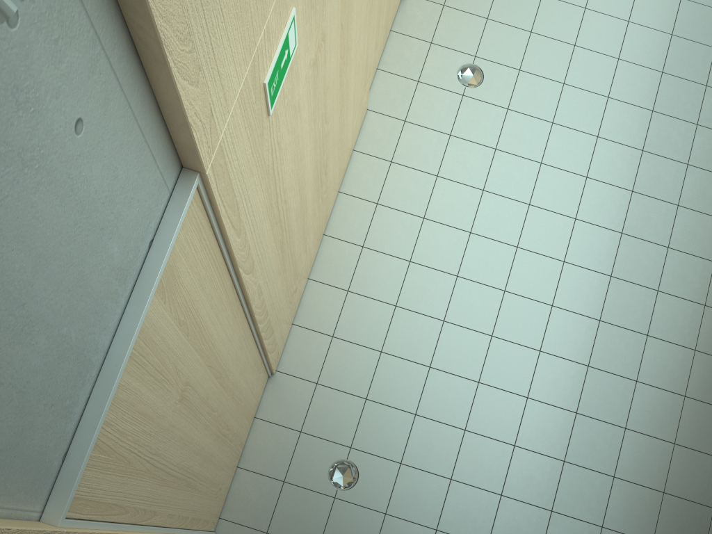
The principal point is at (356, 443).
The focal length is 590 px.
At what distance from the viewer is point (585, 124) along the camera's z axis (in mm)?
4073

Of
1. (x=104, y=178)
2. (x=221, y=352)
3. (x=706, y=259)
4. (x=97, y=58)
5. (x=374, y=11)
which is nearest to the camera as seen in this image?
(x=97, y=58)

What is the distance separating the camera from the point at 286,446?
362cm

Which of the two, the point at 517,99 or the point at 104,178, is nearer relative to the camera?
the point at 104,178

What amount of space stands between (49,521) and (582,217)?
3.77 meters

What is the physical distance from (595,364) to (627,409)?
0.35 m

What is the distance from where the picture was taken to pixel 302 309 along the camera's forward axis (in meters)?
3.77

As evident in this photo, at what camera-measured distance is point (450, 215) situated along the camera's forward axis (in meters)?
3.92

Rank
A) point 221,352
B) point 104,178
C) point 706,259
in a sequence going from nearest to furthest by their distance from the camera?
point 104,178 → point 221,352 → point 706,259

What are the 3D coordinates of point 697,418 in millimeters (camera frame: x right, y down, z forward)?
(2174, -163, 3757)

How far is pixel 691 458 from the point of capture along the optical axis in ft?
12.2

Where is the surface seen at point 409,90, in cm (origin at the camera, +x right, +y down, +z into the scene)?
(37, -243, 406)

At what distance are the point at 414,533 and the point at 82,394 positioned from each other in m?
2.39

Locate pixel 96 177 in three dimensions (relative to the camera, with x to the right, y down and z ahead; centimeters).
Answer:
(-57, -58, 129)

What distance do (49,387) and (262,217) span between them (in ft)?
4.29

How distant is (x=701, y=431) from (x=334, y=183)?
2789 mm

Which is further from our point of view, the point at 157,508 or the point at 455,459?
the point at 455,459

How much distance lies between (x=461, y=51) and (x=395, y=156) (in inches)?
37.3

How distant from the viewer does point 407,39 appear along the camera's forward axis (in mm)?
4127

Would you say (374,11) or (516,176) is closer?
(374,11)

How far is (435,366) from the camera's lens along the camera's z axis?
374 centimetres

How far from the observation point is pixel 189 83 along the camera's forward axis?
141 cm

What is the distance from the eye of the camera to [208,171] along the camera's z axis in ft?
5.55
